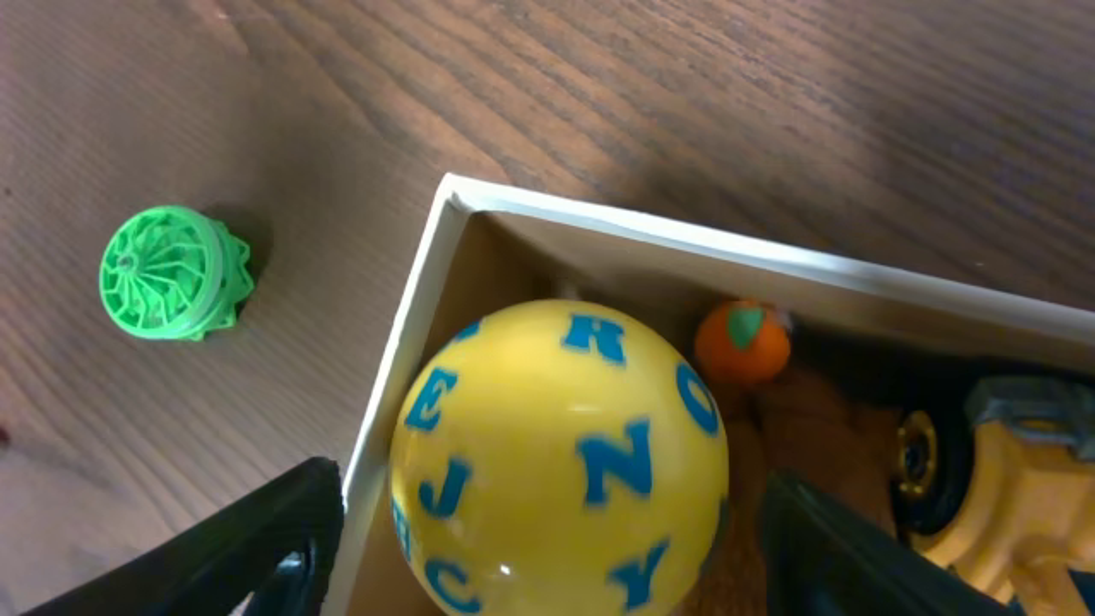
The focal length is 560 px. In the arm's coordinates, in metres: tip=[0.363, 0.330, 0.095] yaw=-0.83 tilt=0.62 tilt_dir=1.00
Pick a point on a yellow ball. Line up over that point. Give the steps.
Yellow ball: pixel (560, 462)
Where the gripper would land: (541, 509)
Error right in the picture ≈ 0.005 m
Error up in the picture ≈ 0.009 m
Picture right, in the arm's axes = (cos(yaw), sin(yaw)) = (cos(-0.83), sin(-0.83)) = (0.675, -0.738)
Picture up, in the arm's axes = (-sin(yaw), cos(yaw)) = (0.738, 0.675)
Move = error right × picture right + error up × picture up = 0.005 × (0.675, -0.738) + 0.009 × (0.738, 0.675) = (0.010, 0.002) m
Target = tip + move = (0.363, 0.330) + (0.010, 0.002) = (0.373, 0.332) m
Length of the move = √(0.010² + 0.002²) = 0.010 m
Lined up already (within 0.02 m)? 0.010 < 0.02, so yes
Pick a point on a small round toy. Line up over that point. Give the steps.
Small round toy: pixel (173, 274)
Where the gripper would land: (541, 509)
Error right in the picture ≈ -0.152 m
Error up in the picture ≈ 0.062 m
Picture right, in the arm's axes = (cos(yaw), sin(yaw)) = (cos(-0.83), sin(-0.83)) = (0.675, -0.738)
Picture up, in the arm's axes = (-sin(yaw), cos(yaw)) = (0.738, 0.675)
Move = error right × picture right + error up × picture up = -0.152 × (0.675, -0.738) + 0.062 × (0.738, 0.675) = (-0.057, 0.154) m
Target = tip + move = (0.363, 0.330) + (-0.057, 0.154) = (0.306, 0.484) m
Length of the move = √((-0.057)² + 0.154²) = 0.164 m
Lined up already (within 0.02 m)? 0.164 ≥ 0.02, so no
